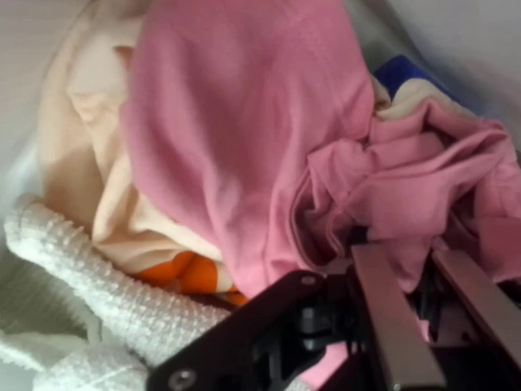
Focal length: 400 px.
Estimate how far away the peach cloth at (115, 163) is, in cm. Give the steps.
Real size ≈ 11.0 cm
Opposite edges: (74, 25), (151, 283)
Size in pixels = sqrt((151 - 74)^2 + (283 - 25)^2) = 269 px
Depth = focal length * real size / size in pixels = 400 * 11.0 / 269 = 16.4 cm
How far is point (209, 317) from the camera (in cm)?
18.0
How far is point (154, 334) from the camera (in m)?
0.166
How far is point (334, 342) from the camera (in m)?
0.122
